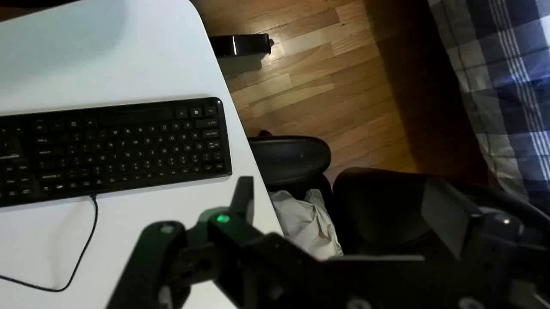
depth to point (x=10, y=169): 48.1 centimetres
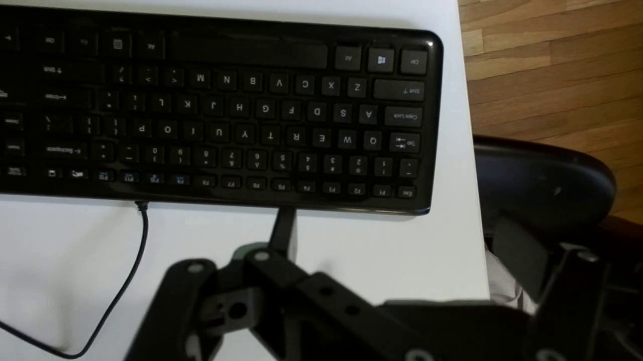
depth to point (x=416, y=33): 26.6 centimetres
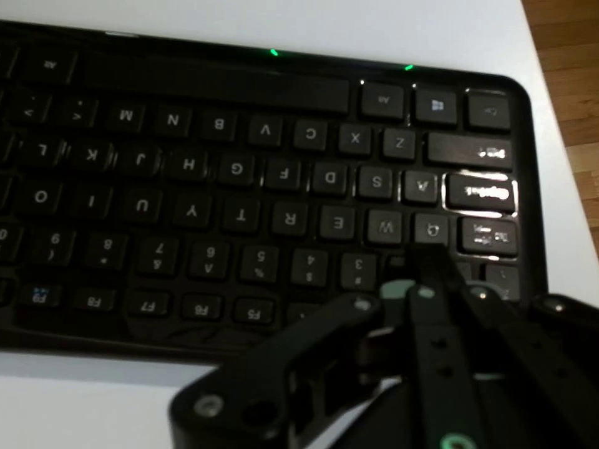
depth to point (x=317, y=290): 17.4 centimetres
